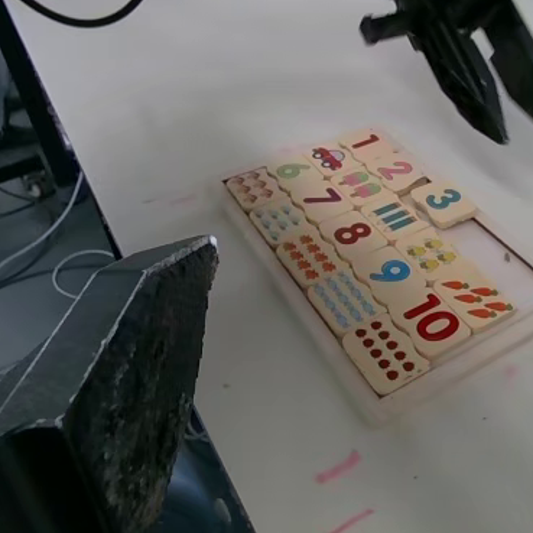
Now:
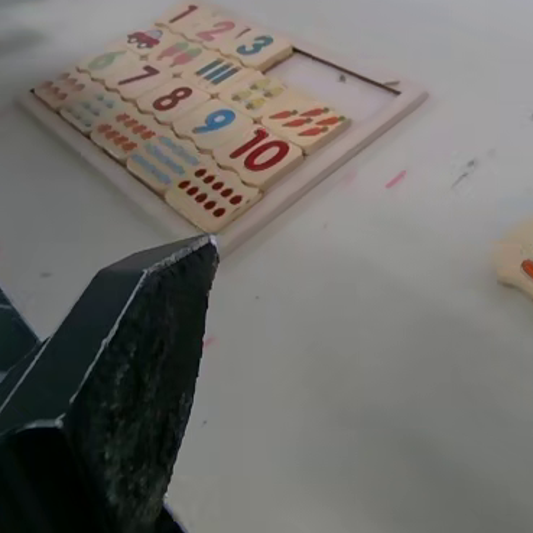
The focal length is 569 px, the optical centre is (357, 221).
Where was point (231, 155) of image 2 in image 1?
[405, 315]
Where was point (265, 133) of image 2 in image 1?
[437, 300]
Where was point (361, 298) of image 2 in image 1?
[516, 510]
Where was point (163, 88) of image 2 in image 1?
[345, 219]
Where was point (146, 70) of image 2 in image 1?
[329, 193]
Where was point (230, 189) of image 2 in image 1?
[403, 353]
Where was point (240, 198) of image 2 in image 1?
[412, 366]
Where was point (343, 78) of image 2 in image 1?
[507, 258]
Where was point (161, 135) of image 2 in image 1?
[340, 271]
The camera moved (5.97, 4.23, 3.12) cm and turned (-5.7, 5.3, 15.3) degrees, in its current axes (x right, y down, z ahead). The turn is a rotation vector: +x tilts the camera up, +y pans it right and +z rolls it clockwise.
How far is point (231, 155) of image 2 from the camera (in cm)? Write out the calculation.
Same point in image 1: (405, 315)
Lens distortion: small
With the camera's turn undone = (405, 315) rotated by (5.7, -5.3, -15.3) degrees = (368, 249)
Disparity in x = 368 - 231 = 137 px
Pixels from centre = 368 - 357 = 11 px
Depth = (focal length * move right - pixels from centre * move ahead) / disparity = (569 * 5.97 - 11 * 3.12) / 137 = (3396.93 - 34.32) / 137 = 3362.61 / 137 = 24.5 cm
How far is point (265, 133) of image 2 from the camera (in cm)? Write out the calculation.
Same point in image 1: (437, 300)
Lens distortion: small
With the camera's turn undone = (437, 300) rotated by (5.7, -5.3, -15.3) degrees = (394, 227)
Disparity in x = 394 - 265 = 129 px
Pixels from centre = 394 - 357 = 37 px
Depth = (focal length * move right - pixels from centre * move ahead) / disparity = (569 * 5.97 - 37 * 3.12) / 129 = (3396.93 - 115.44) / 129 = 3281.49 / 129 = 25.4 cm
